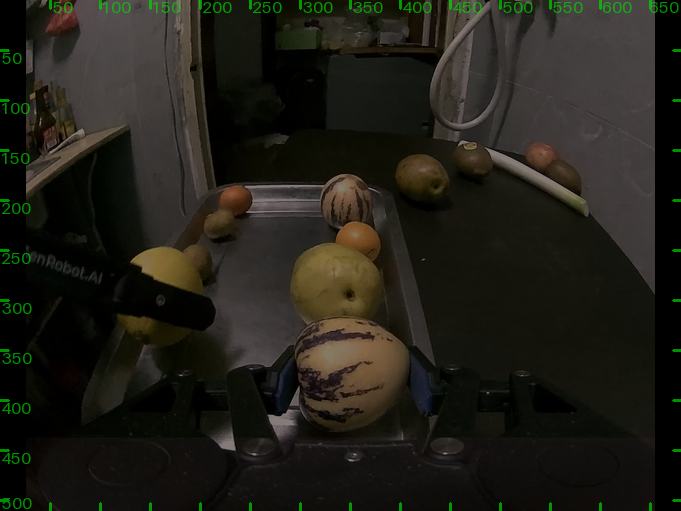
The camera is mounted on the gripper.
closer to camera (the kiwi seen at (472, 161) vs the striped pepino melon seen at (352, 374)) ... the striped pepino melon
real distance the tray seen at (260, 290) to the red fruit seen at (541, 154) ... 0.497 metres
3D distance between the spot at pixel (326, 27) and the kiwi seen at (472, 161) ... 1.863 metres
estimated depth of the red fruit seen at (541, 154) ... 0.451 metres
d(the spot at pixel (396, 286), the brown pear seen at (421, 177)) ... 0.148 metres
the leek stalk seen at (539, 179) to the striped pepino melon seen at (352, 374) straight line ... 0.455 metres
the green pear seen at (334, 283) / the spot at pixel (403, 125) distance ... 1.169 metres
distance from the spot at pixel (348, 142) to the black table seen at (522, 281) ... 0.381 metres
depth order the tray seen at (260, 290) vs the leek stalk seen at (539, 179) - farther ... the leek stalk
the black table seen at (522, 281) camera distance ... 0.253 metres
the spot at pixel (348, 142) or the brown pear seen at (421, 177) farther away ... the spot at pixel (348, 142)
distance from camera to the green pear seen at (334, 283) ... 0.171 metres
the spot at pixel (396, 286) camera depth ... 0.228 metres
